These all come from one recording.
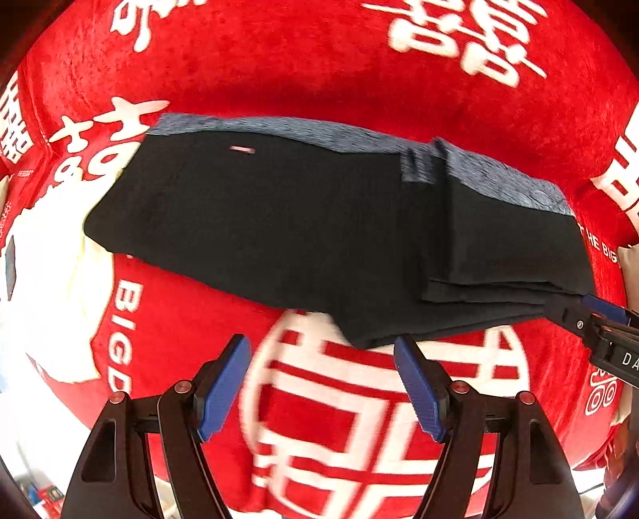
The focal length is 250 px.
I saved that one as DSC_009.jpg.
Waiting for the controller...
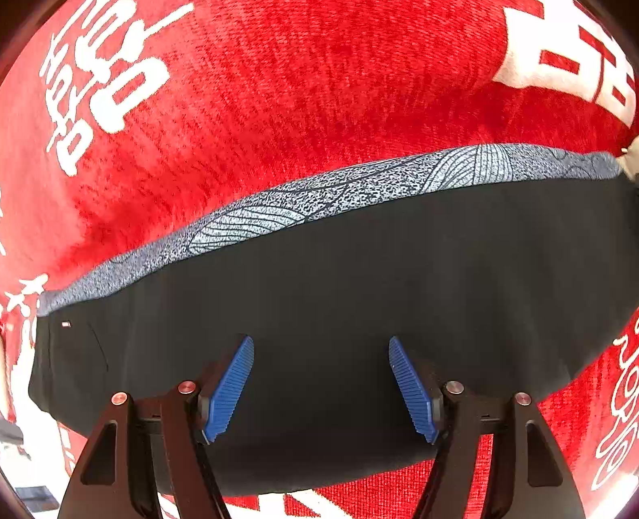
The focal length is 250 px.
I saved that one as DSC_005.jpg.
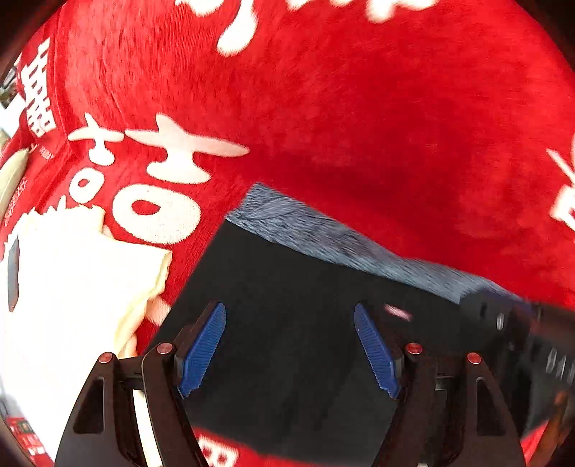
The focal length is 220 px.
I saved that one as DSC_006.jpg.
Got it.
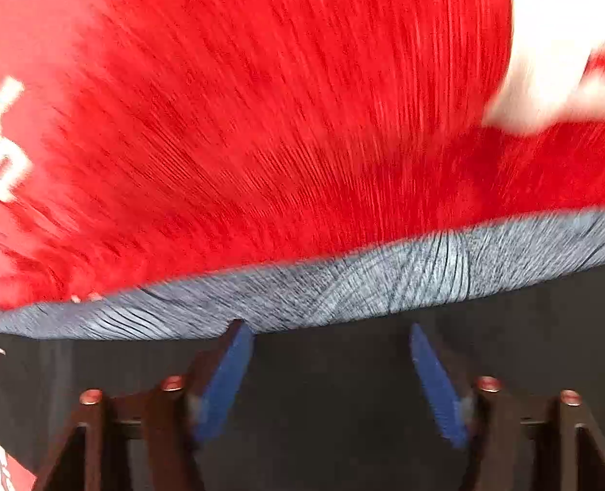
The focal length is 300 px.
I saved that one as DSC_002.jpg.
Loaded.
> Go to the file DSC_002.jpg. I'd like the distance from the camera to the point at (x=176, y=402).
2.8 inches
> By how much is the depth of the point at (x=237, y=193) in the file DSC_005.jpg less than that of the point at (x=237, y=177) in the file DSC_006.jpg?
1.2 inches
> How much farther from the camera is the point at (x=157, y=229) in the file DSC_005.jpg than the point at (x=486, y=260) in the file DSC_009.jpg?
1.9 inches
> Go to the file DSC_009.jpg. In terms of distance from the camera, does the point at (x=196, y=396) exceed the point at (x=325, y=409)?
Nope
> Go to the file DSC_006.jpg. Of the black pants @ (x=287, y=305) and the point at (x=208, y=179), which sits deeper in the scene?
The point at (x=208, y=179)
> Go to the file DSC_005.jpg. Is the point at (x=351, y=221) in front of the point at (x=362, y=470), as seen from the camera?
Nope
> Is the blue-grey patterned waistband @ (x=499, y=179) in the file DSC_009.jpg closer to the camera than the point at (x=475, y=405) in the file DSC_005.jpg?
Nope
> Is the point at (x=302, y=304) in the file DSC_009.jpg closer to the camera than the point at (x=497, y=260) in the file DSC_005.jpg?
Nope
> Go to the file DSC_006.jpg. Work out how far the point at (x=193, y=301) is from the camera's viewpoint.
5.6 inches
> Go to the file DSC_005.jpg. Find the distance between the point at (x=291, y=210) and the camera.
7.2 inches
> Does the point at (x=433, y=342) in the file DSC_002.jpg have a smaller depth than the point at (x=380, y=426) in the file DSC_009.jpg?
Yep
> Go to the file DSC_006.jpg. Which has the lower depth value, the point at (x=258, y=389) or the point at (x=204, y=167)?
The point at (x=258, y=389)
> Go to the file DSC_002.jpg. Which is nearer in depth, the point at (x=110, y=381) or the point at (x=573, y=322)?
The point at (x=573, y=322)
